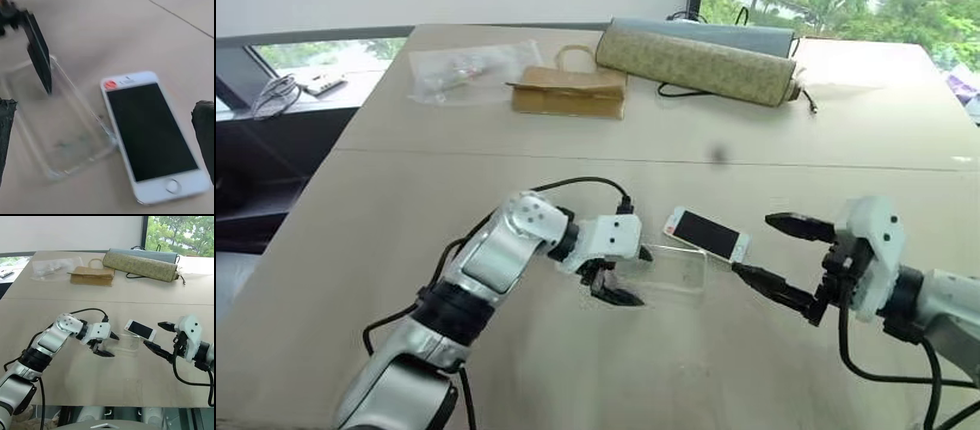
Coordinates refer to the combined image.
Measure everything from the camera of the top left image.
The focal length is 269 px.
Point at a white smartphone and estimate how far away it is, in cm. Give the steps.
Pixel: (153, 135)
Opposite edges: (119, 146), (178, 127)
Span in the image = sqrt((178 - 119)^2 + (146 - 127)^2) = 62 px
True span: about 5.3 cm
Distance from the camera = focal length * true span / span in the image = 269 * 5.3 / 62 = 23.0 cm
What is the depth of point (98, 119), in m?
0.234
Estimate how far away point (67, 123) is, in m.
0.235
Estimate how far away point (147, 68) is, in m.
0.267
